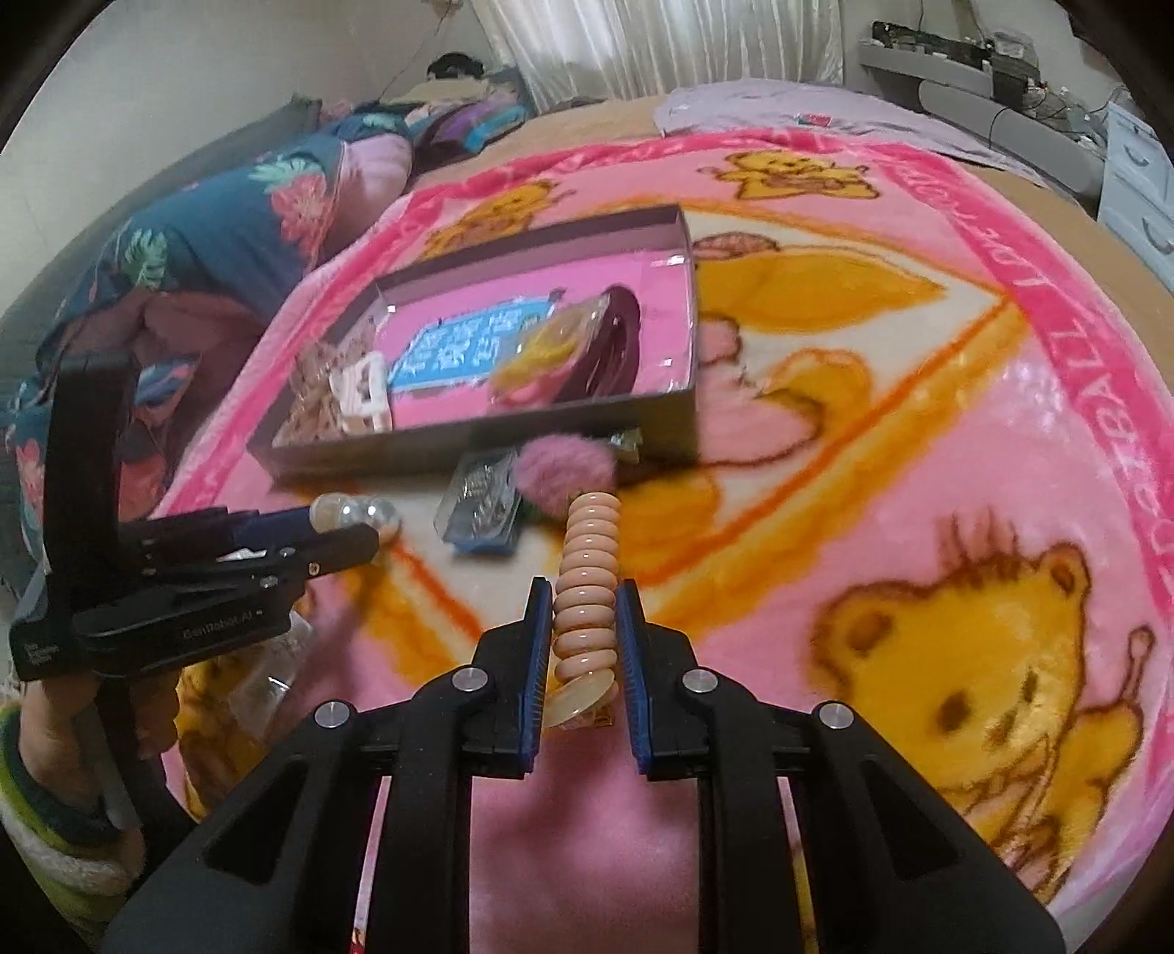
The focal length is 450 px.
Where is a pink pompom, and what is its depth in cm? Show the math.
Location: (556, 468)
Edge pixels: (522, 495), (605, 446)
Size in pixels = sqrt((605 - 522)**2 + (495 - 446)**2) = 96 px
Physical size ~ 3.9 cm
Distance from the camera = focal length * physical size / size in pixels = 450 * 3.9 / 96 = 18.3 cm
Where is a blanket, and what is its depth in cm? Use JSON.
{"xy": [952, 558], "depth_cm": 12.8}
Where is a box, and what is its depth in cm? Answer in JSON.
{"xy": [642, 246], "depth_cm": 32.3}
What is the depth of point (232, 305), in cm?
44.7
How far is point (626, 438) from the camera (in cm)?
18.3
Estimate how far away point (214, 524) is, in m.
0.17
